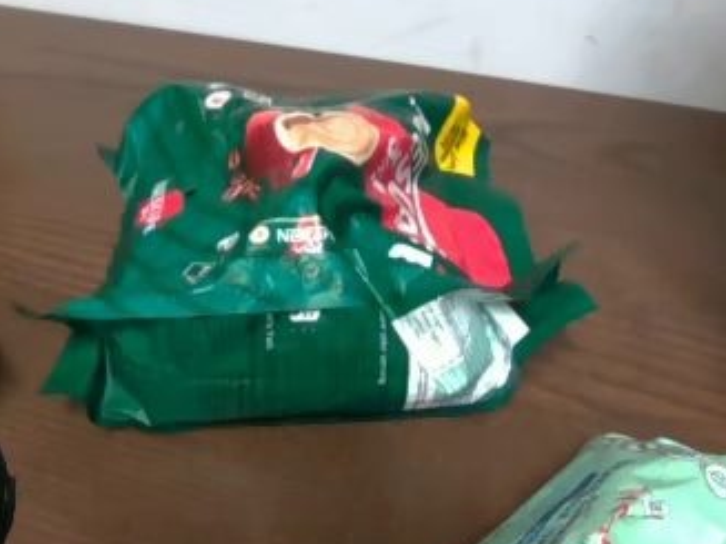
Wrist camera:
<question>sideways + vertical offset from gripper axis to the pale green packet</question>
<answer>right: 3.5 inches; down: 4.0 inches</answer>
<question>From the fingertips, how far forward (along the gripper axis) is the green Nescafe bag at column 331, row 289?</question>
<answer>roughly 6.5 inches</answer>
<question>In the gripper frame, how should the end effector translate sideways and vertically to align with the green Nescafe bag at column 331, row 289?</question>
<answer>left: 0.4 inches; down: 2.8 inches</answer>
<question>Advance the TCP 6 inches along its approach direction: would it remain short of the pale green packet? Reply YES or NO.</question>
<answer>NO</answer>
